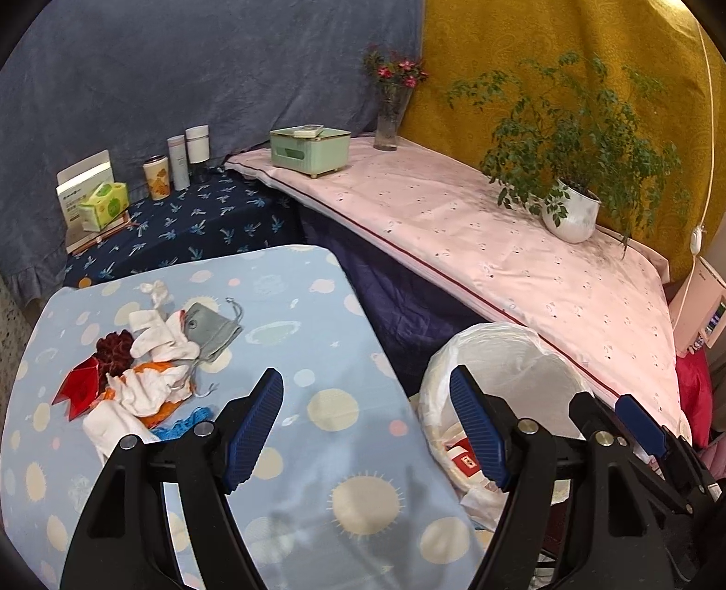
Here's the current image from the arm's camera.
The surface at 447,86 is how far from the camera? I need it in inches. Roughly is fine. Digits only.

33

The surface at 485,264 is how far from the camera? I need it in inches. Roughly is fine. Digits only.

18

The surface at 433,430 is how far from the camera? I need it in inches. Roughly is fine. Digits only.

10

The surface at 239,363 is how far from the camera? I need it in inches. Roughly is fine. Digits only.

12

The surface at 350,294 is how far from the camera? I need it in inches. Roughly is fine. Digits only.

17

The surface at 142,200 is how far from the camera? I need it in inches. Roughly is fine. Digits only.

29

